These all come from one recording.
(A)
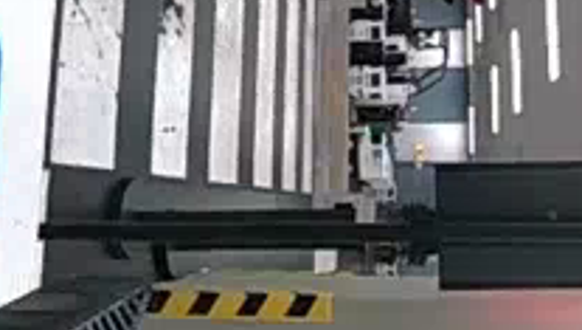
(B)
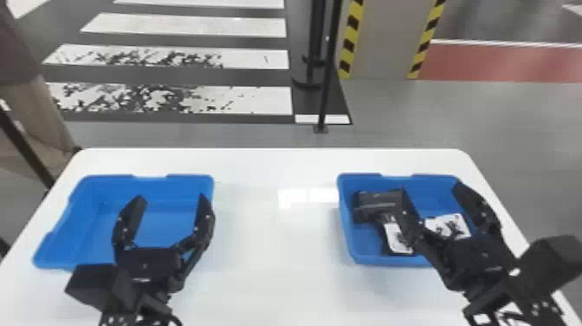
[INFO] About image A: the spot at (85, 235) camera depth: 1.76 m
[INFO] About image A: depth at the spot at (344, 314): 2.37 m
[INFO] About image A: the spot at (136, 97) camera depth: 2.54 m
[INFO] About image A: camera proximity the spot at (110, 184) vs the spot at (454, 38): The spot at (110, 184)
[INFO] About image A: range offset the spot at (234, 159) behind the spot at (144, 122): 1.10 m
